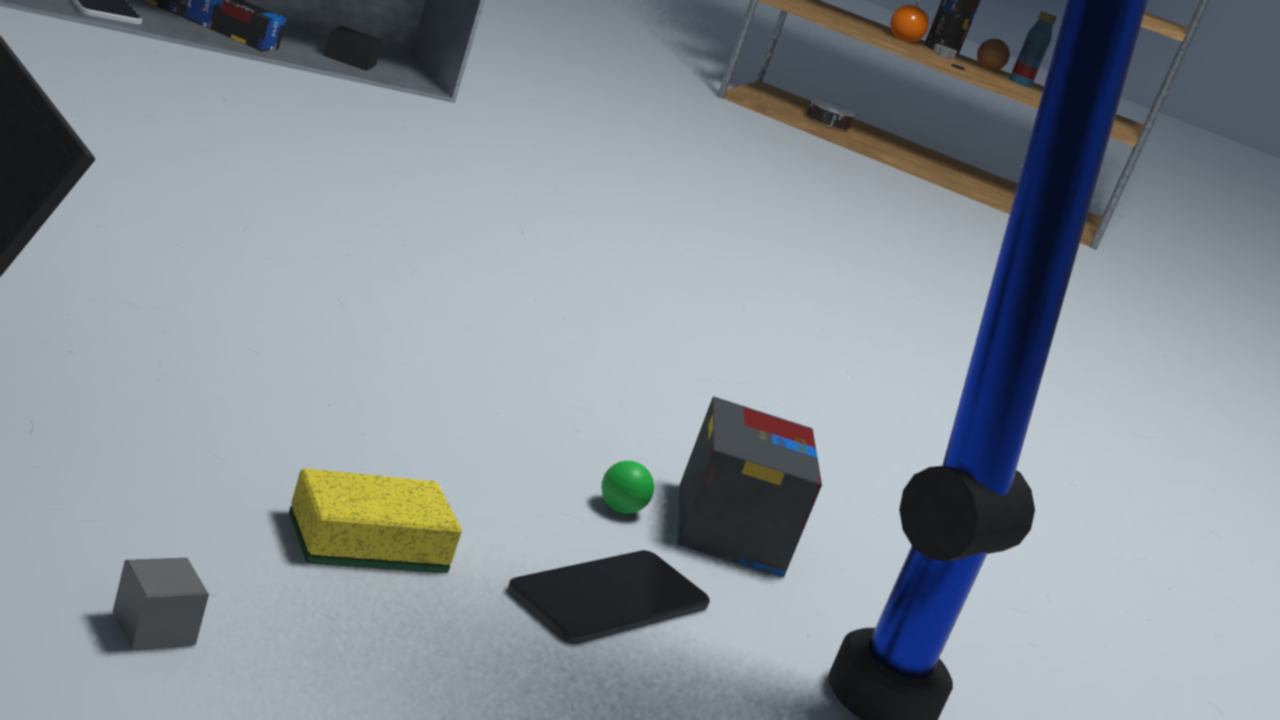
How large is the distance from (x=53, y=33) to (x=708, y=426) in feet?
3.53

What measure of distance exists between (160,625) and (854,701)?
43.9cm

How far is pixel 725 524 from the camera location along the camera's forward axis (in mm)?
1154

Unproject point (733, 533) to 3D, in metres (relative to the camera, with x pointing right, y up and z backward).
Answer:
(0.069, -0.128, -1.157)

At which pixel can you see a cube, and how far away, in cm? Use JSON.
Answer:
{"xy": [160, 603], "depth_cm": 83.5}

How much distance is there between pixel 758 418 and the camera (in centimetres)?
121.8

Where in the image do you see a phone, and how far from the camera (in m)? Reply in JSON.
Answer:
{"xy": [607, 595], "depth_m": 1.043}

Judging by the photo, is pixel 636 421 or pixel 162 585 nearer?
pixel 162 585

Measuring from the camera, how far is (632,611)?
1.03m

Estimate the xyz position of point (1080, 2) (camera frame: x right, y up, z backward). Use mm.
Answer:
(255, 207, -911)

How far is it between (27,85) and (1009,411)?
2.110ft

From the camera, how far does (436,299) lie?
1.46m

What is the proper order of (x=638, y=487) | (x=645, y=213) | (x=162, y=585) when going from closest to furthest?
(x=162, y=585)
(x=638, y=487)
(x=645, y=213)

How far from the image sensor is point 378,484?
3.360ft

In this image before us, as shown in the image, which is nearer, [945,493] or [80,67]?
[945,493]

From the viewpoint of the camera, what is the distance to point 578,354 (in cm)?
145.0

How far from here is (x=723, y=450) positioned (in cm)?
113.8

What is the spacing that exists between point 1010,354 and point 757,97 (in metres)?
2.00

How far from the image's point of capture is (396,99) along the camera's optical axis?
2083 mm
